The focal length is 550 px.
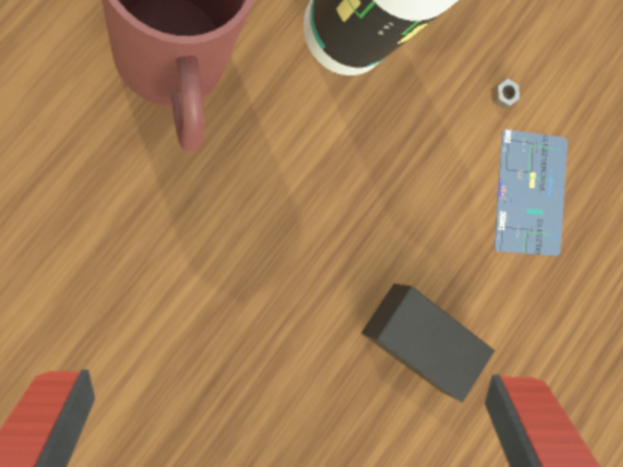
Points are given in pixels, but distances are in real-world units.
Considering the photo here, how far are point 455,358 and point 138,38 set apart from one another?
0.853ft

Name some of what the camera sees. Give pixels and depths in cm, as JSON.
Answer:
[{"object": "nut", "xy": [511, 93], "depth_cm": 39.8}, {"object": "mug", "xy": [176, 12], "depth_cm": 33.2}, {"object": "box", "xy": [428, 341], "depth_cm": 34.8}, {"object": "bottle", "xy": [379, 9], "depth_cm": 27.8}, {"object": "card", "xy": [530, 192], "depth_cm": 40.4}]

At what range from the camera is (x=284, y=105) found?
0.35 metres

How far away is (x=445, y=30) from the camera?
1.273 ft

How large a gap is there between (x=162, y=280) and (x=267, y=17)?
0.18 meters

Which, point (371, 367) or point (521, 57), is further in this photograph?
point (521, 57)

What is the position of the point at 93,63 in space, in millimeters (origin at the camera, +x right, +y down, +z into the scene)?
(-128, -100, 322)

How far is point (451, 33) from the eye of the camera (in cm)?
38.9

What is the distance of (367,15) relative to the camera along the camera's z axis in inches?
11.33

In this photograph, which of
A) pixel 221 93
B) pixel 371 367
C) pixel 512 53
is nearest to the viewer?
pixel 221 93

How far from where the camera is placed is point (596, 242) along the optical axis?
420mm

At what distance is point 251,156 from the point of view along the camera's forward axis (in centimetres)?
34.7

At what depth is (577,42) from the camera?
1.373 feet

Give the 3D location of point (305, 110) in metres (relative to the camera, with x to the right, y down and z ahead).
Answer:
(-0.004, -0.079, 0.358)

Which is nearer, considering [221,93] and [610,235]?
[221,93]

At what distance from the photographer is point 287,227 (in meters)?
0.35

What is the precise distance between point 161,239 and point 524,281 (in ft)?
0.84

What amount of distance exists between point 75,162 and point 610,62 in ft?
1.26
